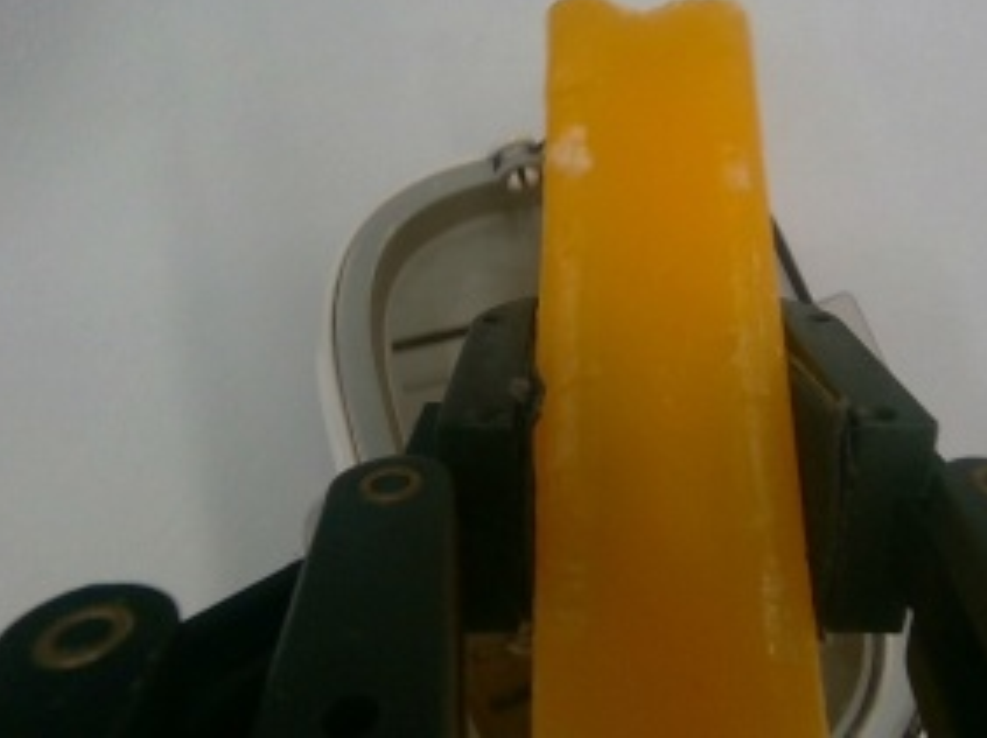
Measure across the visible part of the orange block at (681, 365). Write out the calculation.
True size ≈ 2.7 cm
Opposite edges: (540, 365), (782, 365)
Size in the image = 782 - 540 = 242 px
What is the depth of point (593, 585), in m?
0.078
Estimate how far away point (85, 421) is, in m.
0.181
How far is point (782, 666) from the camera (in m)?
0.075
